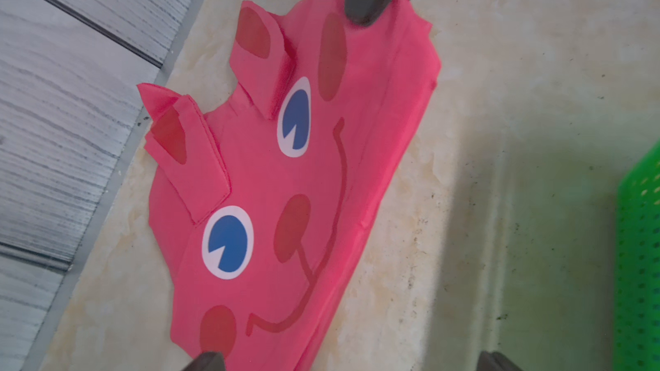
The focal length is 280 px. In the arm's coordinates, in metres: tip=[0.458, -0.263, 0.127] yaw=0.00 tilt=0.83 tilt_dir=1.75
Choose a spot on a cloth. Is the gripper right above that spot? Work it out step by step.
Cloth: pixel (275, 171)
Going straight down, the gripper lands at: (368, 331)
Offset right in the picture ~ -0.057 m
Offset up in the picture ~ 0.098 m
Picture right, in the arm's axes = (cos(yaw), sin(yaw)) = (cos(0.00), sin(0.00)) = (1.000, 0.000)
Picture up, in the arm's axes = (-sin(yaw), cos(yaw)) = (0.000, 1.000)
Move = offset right * picture right + offset up * picture up = -0.057 * (1.000, 0.000) + 0.098 * (0.000, 1.000) = (-0.057, 0.098) m
Goal = tip + move = (0.458, -0.263) + (-0.057, 0.098) = (0.401, -0.165) m
Distance to move = sqrt((-0.057)**2 + 0.098**2) = 0.113 m
Lined up (within 0.02 m)? 0.113 >= 0.02, so no
